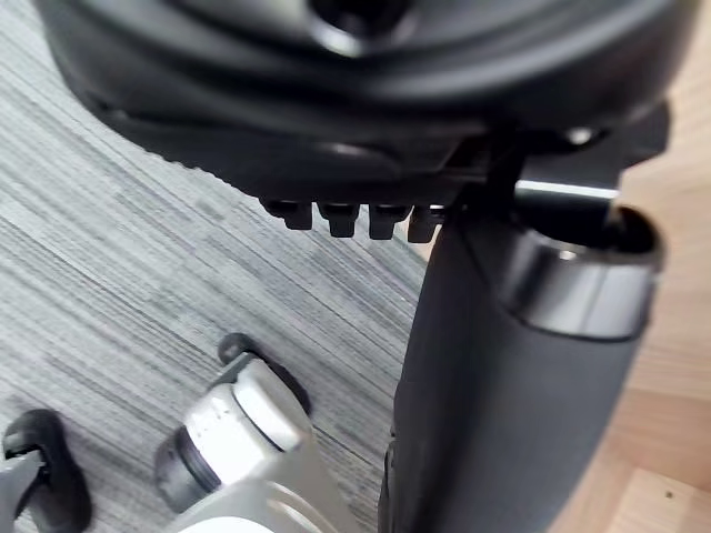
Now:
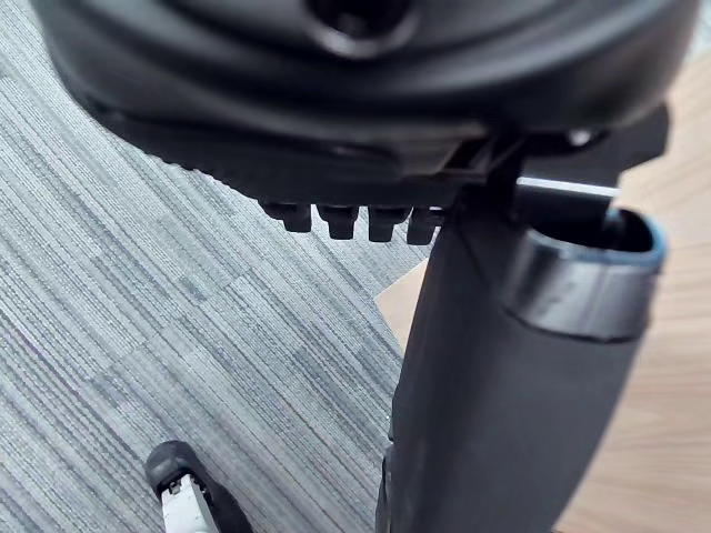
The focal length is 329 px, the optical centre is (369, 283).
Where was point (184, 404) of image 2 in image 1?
[230, 309]
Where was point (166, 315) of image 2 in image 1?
[193, 238]
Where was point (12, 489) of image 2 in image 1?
[115, 389]
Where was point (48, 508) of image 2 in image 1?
[147, 398]
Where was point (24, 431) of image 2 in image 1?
[109, 346]
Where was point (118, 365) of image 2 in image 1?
[167, 285]
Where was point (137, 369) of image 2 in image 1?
[183, 286]
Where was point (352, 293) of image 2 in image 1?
hidden
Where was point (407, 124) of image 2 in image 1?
on the gripper
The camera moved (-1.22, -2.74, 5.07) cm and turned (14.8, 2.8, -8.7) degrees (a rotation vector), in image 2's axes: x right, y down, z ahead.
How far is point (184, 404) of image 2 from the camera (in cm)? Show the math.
Match in image 1: (230, 309)
Lens distortion: small
Without the rotation = (230, 309) rotated by (-14.8, -2.8, 8.7) degrees = (194, 375)
Parallax in y = 375 - 404 = -29 px
Pixels from centre = 375 - 283 = 92 px
Depth = (focal length * move down - pixels from centre * move ahead) / parallax = (329 * (-2.74) - 92 * 5.07) / (-29) = (-901.46 - 466.44) / (-29) = -1367.9 / (-29) = 47.2 cm
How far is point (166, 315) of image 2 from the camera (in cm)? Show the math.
Match in image 1: (193, 238)
Lens distortion: small
Without the rotation = (193, 238) rotated by (-14.8, -2.8, 8.7) degrees = (177, 295)
Parallax in y = 295 - 315 = -20 px
Pixels from centre = 295 - 283 = 12 px
Depth = (focal length * move down - pixels from centre * move ahead) / parallax = (329 * (-2.74) - 12 * 5.07) / (-20) = (-901.46 - 60.84) / (-20) = -962.3 / (-20) = 48.1 cm
